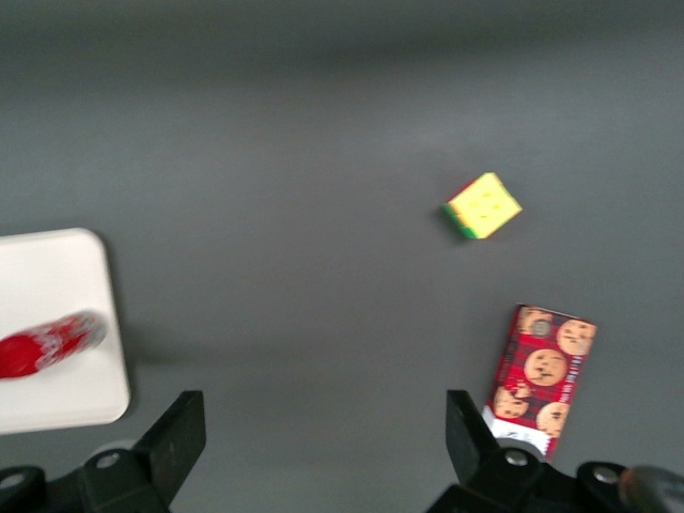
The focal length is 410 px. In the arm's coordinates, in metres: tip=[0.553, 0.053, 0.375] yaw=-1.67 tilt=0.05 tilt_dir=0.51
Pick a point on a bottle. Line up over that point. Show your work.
Bottle: at (36, 347)
Spot straight below the gripper: (350, 272)
Offset right in the picture ≈ -0.342 m
Offset up in the picture ≈ -0.064 m
Picture right, in the arm's axes = (cos(yaw), sin(yaw)) = (cos(-1.67), sin(-1.67)) = (-0.099, -0.995)
Picture up, in the arm's axes = (-sin(yaw), cos(yaw)) = (0.995, -0.099)
Move = offset right × picture right + offset up × picture up = -0.342 × (-0.099, -0.995) + (-0.064) × (0.995, -0.099) = (-0.030, 0.347) m
New position = tip + move = (0.553, 0.053) + (-0.030, 0.347) = (0.523, 0.400) m
Distance to move = √((-0.030)² + 0.347²) = 0.348 m
Lined up before the move (within 0.02 m)? 0.348 ≥ 0.02, so no
